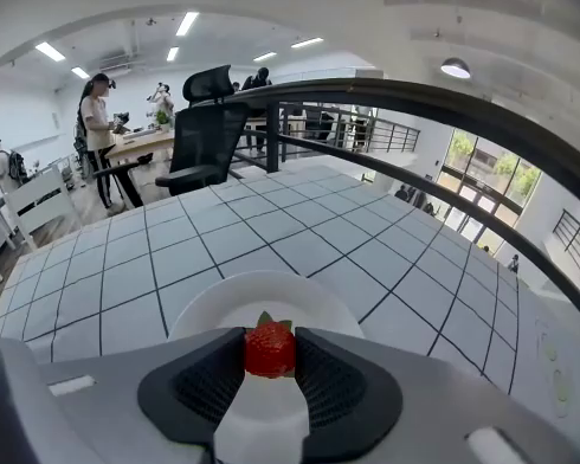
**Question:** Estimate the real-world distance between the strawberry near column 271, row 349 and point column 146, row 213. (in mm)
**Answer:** 317 mm or so.

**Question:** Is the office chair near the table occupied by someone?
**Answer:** No, it's empty.

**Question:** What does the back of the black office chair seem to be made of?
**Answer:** It seems to be made of mesh fabric.

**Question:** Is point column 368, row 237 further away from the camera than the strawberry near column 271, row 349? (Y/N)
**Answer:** Y

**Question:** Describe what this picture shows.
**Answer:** A gripper holds a red strawberry over a white plate on a table with a grid-patterned cover, with an office chair, a railing and several people in the background.

